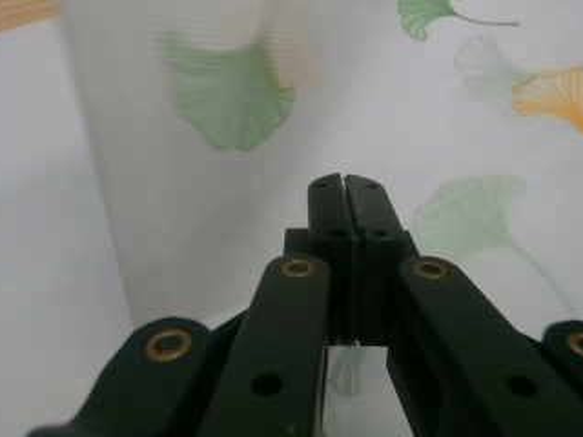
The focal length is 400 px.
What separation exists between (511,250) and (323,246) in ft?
0.285

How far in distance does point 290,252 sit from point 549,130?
0.441ft

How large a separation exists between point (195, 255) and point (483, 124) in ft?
0.408

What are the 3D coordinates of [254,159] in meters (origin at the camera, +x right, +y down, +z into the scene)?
(-0.014, -0.022, 0.149)

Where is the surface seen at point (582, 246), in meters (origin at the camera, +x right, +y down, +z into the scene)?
(0.104, 0.010, 0.135)

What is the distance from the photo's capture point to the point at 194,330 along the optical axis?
0.214 ft

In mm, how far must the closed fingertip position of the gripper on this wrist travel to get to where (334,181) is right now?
7

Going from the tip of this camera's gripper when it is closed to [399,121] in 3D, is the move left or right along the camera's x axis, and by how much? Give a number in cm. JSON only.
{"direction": "right", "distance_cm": 3.3}

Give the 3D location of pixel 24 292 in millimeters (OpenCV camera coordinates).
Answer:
(-82, 23, 126)

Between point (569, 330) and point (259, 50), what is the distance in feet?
0.518

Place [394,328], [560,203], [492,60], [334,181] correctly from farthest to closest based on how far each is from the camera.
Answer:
1. [492,60]
2. [560,203]
3. [334,181]
4. [394,328]

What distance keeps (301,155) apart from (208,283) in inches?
2.28

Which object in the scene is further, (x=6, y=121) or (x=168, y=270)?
(x=6, y=121)

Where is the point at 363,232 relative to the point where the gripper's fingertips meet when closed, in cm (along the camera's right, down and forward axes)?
(0.4, 0.7, -2.3)

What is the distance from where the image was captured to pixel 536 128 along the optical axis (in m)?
0.157

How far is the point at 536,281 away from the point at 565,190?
0.042 meters

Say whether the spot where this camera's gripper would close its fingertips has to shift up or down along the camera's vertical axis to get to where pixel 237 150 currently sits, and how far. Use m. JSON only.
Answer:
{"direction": "up", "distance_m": 0.021}

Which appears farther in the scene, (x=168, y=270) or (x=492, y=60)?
(x=492, y=60)

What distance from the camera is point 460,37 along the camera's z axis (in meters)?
0.181

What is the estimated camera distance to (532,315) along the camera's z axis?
12.4 cm

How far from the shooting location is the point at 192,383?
0.056 m

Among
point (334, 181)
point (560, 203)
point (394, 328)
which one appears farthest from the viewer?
point (560, 203)

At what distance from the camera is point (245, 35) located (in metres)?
0.178

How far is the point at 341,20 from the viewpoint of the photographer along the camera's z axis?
184 mm

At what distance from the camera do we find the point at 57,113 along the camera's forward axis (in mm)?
157

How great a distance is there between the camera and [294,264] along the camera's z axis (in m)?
0.079

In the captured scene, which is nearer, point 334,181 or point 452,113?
point 334,181
